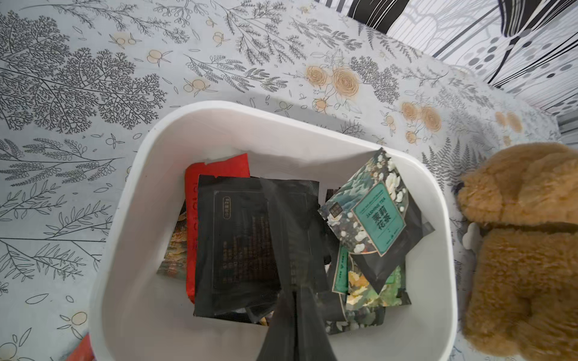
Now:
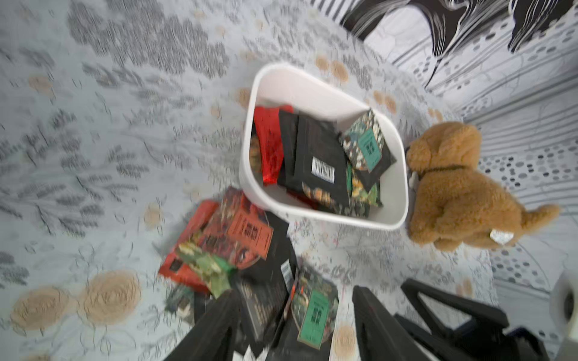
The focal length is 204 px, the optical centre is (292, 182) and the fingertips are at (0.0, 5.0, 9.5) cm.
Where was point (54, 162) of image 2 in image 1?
out of view
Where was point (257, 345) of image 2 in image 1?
out of view
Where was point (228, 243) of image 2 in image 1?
out of view
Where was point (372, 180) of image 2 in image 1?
[389, 266]
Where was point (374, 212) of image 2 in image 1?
[394, 316]
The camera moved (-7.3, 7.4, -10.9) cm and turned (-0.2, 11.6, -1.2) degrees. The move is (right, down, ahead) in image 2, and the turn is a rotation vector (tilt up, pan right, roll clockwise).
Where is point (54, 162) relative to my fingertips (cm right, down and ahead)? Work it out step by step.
Match in image 1: out of view, so can't triangulate
Depth by eye ≈ 17.2 cm
Right of the camera ≈ -20.2 cm
Down from the camera ≈ -1.5 cm
From the fingertips = (right, down, depth) − fingertips = (-20.2, -1.5, 17.2) − (0.0, 5.0, 9.5) = (-20.2, -6.5, 7.7) cm
Between the fingers? no
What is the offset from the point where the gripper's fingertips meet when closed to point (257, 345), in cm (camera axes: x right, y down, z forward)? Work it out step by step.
Match in image 1: out of view, so can't triangulate
Depth by eye ≈ 19.8 cm
Right of the camera ≈ -3.5 cm
Down from the camera ≈ 14.9 cm
From the fingertips = (right, down, depth) − fingertips = (-3.5, 14.9, 19.8) − (0.0, 5.0, 9.5) = (-3.5, 9.9, 10.3) cm
Between the fingers? no
